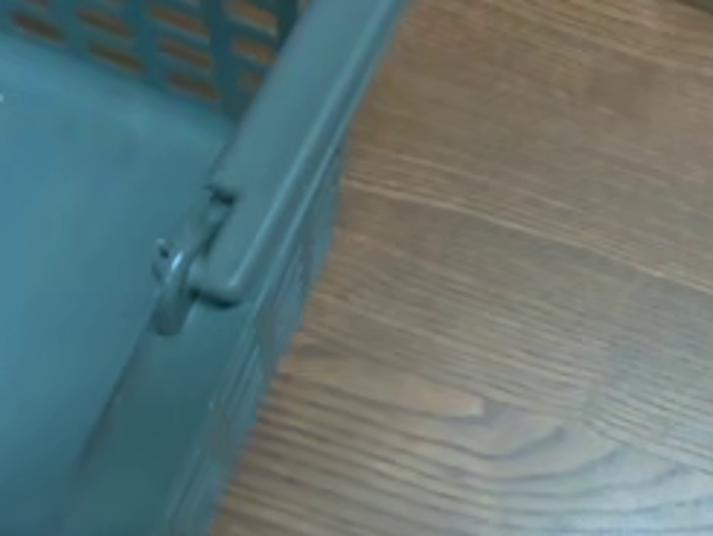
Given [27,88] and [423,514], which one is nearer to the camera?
[423,514]

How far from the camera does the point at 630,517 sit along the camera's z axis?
426mm

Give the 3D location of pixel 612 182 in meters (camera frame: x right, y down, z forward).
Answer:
(0.133, -0.045, 0.483)

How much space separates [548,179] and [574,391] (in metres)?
0.113

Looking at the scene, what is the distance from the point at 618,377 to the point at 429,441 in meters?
0.097

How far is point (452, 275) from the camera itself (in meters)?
0.469

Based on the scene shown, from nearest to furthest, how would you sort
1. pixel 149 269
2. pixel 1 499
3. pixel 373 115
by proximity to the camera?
pixel 1 499 < pixel 149 269 < pixel 373 115

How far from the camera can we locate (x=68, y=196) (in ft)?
1.529

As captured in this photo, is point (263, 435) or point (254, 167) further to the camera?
point (263, 435)

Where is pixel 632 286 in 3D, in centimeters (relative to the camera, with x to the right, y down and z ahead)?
(13.9, 0.9, 46.3)

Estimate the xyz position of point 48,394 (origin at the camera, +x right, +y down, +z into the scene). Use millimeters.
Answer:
(-126, 54, 439)

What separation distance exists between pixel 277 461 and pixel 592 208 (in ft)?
0.649

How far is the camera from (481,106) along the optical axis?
1.639 ft

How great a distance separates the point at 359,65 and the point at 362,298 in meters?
0.276

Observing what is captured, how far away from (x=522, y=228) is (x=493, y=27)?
0.386 feet

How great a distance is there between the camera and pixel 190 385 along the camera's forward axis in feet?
0.680

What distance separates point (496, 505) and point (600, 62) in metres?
0.245

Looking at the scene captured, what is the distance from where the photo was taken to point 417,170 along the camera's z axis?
488mm

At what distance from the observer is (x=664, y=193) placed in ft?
1.575

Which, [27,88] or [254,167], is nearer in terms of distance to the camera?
[254,167]

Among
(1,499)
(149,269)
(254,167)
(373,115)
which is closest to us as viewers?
(254,167)

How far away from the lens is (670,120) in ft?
1.622

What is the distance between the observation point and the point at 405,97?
0.503 m
